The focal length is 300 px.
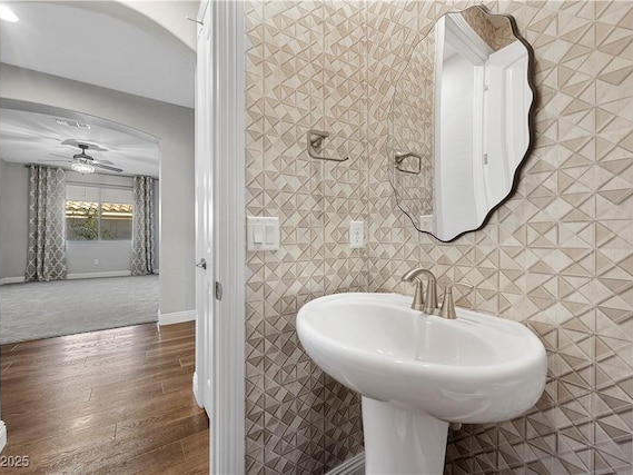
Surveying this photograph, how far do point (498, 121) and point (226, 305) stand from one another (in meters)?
1.04

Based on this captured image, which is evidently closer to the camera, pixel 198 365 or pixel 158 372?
pixel 198 365

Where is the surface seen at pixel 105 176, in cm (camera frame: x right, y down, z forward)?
(-501, -145, 714)

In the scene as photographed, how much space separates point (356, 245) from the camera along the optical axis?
1.29 m

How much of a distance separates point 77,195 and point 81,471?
7365mm

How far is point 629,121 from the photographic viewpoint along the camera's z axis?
680mm

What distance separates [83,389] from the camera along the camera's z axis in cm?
203

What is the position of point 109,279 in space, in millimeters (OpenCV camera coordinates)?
(-4573, 939, 6657)

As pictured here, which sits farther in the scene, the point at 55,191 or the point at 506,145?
the point at 55,191

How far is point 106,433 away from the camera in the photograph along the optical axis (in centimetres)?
162

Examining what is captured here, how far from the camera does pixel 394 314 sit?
101cm

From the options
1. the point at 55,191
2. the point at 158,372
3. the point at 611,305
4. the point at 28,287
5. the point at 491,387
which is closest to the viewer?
the point at 491,387

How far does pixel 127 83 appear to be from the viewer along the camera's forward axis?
10.3 feet

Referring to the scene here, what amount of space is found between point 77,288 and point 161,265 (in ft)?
11.1

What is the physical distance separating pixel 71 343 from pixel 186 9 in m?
3.02

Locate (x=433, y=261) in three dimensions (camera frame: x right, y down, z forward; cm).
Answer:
(44, 9, 109)

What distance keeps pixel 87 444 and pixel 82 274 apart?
6.76 m

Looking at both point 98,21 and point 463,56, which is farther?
point 98,21

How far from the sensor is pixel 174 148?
11.4 feet

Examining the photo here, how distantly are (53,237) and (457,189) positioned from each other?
819 centimetres

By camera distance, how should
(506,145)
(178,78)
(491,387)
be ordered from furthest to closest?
(178,78) > (506,145) > (491,387)

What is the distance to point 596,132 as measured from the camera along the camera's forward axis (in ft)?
2.38

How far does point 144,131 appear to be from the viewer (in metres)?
3.35
